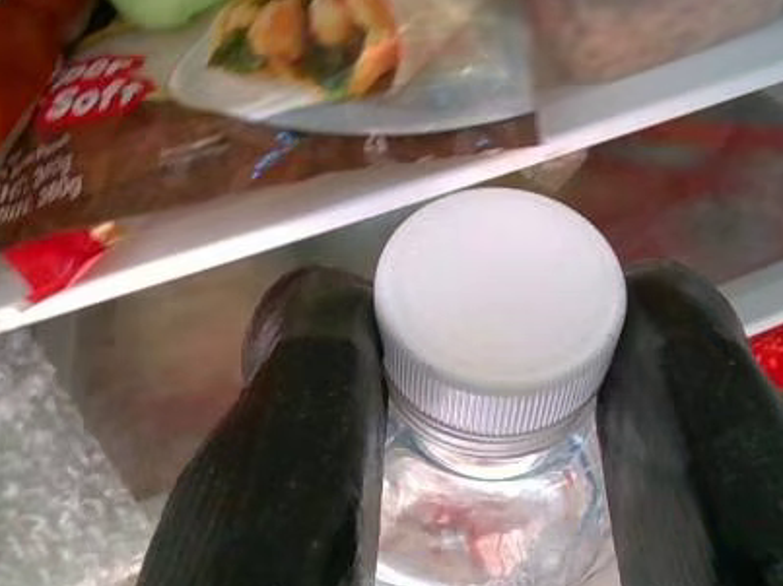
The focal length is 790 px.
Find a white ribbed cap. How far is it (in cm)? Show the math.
Pixel: (496, 282)
Edge pixels: (500, 189), (500, 437)
Size in pixels = 437 - 189 = 248 px
Real size ≈ 3.0 cm
Depth = focal length · real size / size in pixels = 790 · 3.0 / 248 = 9.6 cm
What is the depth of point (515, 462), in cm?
9.7
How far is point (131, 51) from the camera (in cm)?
27.1
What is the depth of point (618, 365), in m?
0.089
